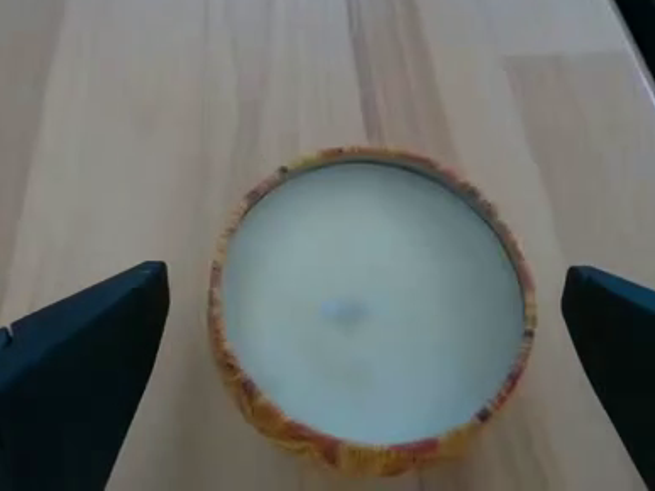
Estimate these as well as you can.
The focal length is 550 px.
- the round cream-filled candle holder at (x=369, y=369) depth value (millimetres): 96
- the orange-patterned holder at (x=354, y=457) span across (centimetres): 5.9
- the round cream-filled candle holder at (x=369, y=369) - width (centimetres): 5.9
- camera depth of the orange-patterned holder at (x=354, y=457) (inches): 3.5
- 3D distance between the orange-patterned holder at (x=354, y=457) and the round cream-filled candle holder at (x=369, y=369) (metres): 0.014
